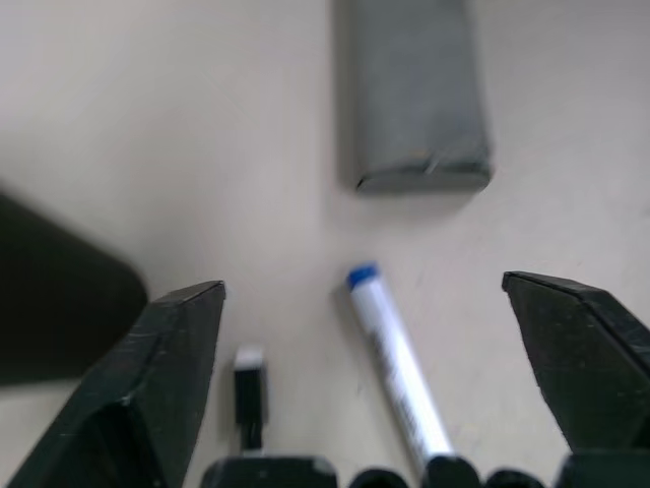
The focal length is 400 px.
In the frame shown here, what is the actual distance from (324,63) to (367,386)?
0.573 ft

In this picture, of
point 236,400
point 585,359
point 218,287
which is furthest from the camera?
point 236,400

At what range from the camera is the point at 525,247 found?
0.194m

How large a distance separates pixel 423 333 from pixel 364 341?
2.8 cm

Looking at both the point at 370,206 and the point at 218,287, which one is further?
the point at 370,206

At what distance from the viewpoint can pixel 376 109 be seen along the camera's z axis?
0.197 metres

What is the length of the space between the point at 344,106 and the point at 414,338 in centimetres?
12.7

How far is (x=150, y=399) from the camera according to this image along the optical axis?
2.39 inches

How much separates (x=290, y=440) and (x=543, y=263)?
0.476ft

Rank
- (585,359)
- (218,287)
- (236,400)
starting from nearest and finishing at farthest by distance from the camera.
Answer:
(585,359)
(218,287)
(236,400)

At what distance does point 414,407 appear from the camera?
168mm

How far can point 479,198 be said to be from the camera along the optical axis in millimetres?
202

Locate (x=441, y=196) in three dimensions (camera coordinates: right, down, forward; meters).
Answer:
(0.059, -0.025, 0.202)

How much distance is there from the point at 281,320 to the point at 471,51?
0.539ft

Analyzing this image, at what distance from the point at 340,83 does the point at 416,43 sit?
0.045 m

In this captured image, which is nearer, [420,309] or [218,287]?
[218,287]

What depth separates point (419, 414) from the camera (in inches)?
6.57

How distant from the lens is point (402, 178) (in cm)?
18.9

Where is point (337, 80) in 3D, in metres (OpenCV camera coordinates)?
(0.007, -0.092, 0.222)

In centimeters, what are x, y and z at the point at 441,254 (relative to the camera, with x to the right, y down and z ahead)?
(5.7, 0.4, 19.6)

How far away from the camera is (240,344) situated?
0.628 feet

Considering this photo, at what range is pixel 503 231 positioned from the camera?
0.197 m

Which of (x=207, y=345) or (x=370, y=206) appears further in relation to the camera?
(x=370, y=206)
